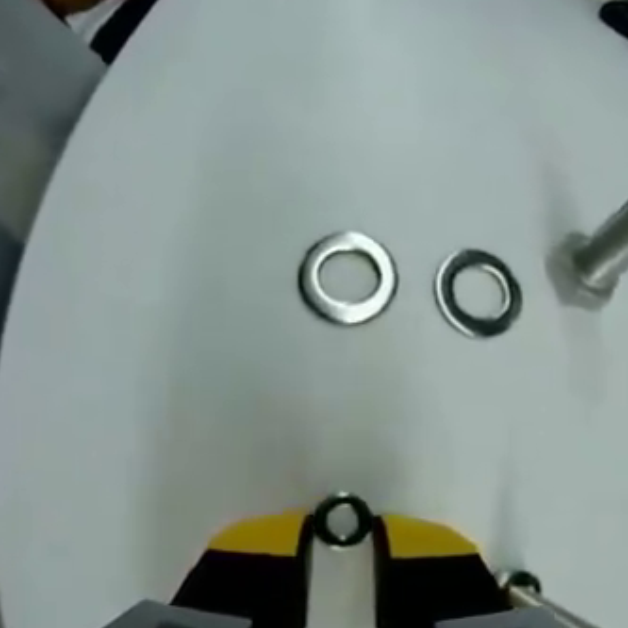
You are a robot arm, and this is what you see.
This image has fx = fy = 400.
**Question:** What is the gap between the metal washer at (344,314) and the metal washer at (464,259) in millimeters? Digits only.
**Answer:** 14

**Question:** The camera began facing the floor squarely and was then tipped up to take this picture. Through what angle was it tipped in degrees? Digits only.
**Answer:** 20

